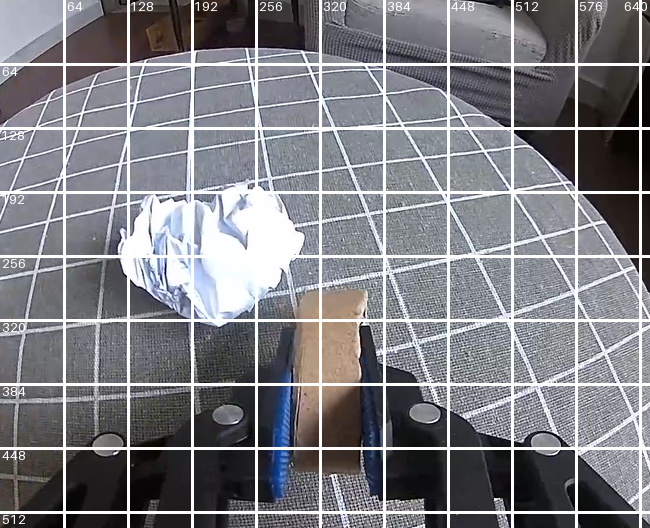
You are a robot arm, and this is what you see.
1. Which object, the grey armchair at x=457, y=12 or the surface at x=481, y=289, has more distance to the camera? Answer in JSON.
{"value": "grey armchair at x=457, y=12"}
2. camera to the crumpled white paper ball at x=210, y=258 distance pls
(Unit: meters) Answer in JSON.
{"value_m": 0.123}
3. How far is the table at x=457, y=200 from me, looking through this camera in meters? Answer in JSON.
{"value_m": 0.189}
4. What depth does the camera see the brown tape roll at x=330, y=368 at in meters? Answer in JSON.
{"value_m": 0.099}
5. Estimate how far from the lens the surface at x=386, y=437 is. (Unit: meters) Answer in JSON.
{"value_m": 0.074}
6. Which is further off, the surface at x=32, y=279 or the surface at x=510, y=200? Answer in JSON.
{"value": "surface at x=510, y=200"}
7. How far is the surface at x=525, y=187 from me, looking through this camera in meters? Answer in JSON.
{"value_m": 0.196}
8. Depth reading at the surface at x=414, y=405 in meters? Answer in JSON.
{"value_m": 0.082}
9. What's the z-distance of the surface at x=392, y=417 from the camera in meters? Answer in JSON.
{"value_m": 0.079}
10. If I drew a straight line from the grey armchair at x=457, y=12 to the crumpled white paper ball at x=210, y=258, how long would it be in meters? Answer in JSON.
{"value_m": 0.923}
